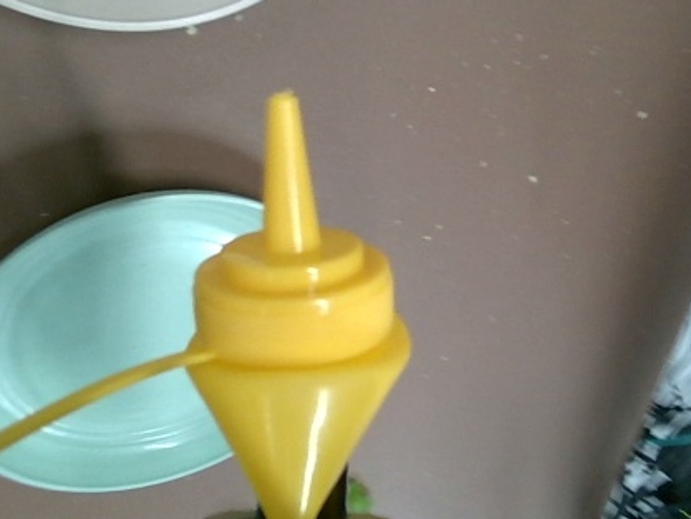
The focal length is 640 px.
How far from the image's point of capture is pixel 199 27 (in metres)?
0.26

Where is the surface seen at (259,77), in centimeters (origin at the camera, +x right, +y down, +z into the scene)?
(-3.8, -8.1, 28.4)

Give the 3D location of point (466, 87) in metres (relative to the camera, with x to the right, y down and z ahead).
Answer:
(0.065, -0.092, 0.340)

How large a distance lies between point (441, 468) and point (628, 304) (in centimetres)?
23.0

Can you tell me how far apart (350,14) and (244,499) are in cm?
35.8

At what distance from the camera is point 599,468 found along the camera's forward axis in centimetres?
81.6

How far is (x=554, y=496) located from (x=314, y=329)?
0.80 metres

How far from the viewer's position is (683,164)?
0.48 metres

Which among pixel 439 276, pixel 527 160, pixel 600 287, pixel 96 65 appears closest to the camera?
pixel 96 65

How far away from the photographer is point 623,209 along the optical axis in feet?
1.58

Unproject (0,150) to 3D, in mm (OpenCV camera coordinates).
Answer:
(-135, -43, 252)

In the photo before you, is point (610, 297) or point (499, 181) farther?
point (610, 297)

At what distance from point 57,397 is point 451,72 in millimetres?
264

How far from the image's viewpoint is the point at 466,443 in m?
0.59

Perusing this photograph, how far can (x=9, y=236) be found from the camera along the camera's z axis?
0.898 ft

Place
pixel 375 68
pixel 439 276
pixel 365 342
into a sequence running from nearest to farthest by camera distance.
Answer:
pixel 365 342 → pixel 375 68 → pixel 439 276

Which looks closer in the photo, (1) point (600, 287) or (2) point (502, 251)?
(2) point (502, 251)

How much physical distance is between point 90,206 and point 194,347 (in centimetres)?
19.0

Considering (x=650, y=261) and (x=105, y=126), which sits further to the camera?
(x=650, y=261)

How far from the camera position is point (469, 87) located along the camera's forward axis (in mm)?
342

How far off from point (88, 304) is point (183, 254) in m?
0.05

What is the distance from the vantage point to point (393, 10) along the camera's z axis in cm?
29.4

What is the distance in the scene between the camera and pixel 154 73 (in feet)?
0.86
